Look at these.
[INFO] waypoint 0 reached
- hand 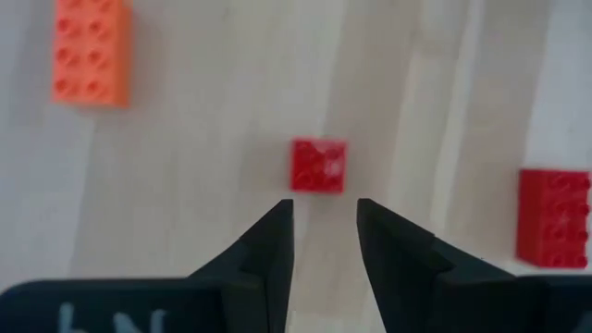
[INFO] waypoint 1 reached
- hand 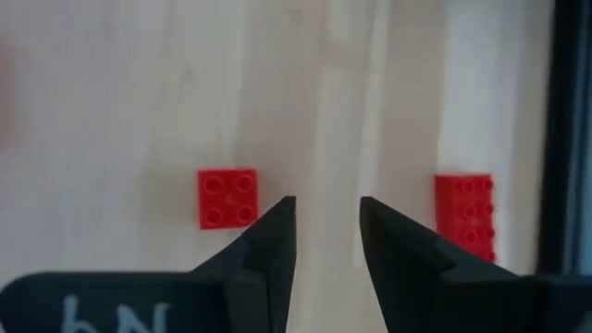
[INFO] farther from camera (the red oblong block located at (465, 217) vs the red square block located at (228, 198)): red oblong block
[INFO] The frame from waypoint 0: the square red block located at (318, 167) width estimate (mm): 32
